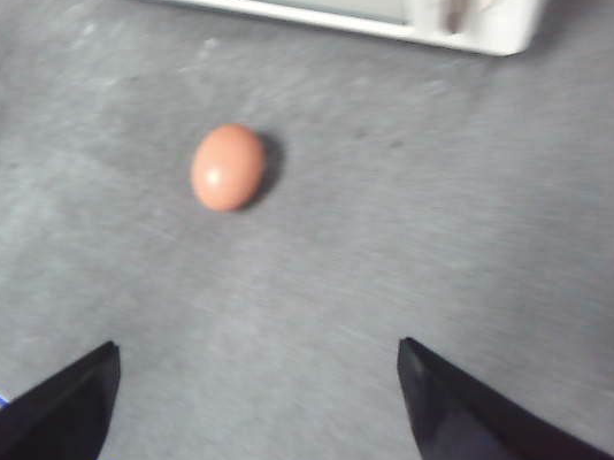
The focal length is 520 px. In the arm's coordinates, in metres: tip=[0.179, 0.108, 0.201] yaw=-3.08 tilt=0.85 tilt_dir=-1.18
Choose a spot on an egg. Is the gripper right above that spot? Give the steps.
Egg: pixel (228, 167)
Where the gripper would land: (374, 419)
Offset right in the picture ≈ -0.069 m
Offset up in the picture ≈ 0.143 m
Picture right, in the arm's axes = (cos(yaw), sin(yaw)) = (cos(-3.08), sin(-3.08)) = (-0.998, -0.062)
Picture up, in the arm's axes = (-sin(yaw), cos(yaw)) = (0.062, -0.998)
Move = offset right × picture right + offset up × picture up = -0.069 × (-0.998, -0.062) + 0.143 × (0.062, -0.998) = (0.078, -0.138) m
Target = tip + move = (0.179, 0.108) + (0.078, -0.138) = (0.257, -0.030) m
Distance to move = √(0.078² + (-0.138)²) = 0.159 m
Lined up (within 0.02 m)? 0.159 ≥ 0.02, so no
